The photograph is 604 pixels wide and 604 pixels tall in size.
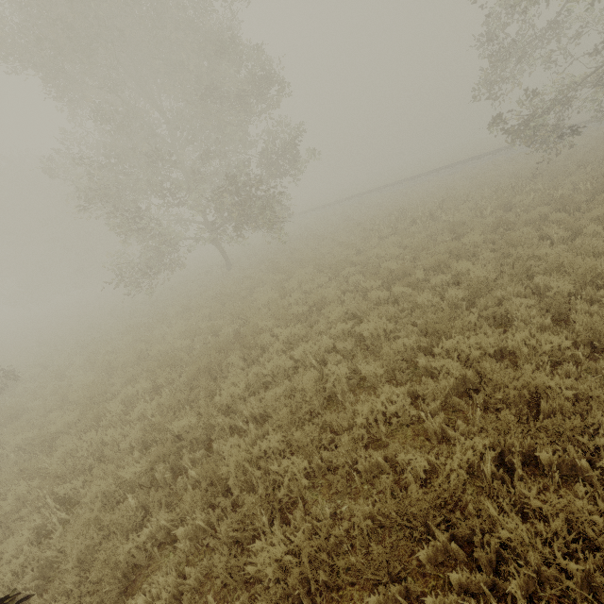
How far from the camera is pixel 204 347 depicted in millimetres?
8906

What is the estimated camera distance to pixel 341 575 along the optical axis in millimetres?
3021

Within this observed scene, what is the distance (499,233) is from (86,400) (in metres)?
13.1

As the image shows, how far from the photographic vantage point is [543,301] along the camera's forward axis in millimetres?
6273

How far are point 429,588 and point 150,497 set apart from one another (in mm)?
4133

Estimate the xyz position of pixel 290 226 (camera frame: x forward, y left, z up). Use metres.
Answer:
(33.09, 1.29, 8.33)

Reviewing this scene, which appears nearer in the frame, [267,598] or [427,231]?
[267,598]

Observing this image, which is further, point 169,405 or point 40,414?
point 40,414

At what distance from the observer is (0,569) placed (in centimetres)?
410

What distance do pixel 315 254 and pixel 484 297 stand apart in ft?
34.2

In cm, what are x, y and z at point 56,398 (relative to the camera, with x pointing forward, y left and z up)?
(952, 775, -305)

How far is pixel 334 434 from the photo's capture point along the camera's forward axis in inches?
197

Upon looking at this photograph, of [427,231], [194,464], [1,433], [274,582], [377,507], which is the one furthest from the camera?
[427,231]

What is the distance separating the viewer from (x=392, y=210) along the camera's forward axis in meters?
18.8

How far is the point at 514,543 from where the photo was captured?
264 centimetres

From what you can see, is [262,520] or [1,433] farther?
[1,433]

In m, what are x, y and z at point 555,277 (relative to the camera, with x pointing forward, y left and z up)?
(6.28, -5.27, 0.50)

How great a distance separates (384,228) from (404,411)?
36.1 feet

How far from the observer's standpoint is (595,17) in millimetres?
13172

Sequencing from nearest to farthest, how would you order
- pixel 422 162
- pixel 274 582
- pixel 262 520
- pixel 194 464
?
pixel 274 582 → pixel 262 520 → pixel 194 464 → pixel 422 162

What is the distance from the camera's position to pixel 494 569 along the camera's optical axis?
2828 mm

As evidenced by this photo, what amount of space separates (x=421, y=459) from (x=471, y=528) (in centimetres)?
78
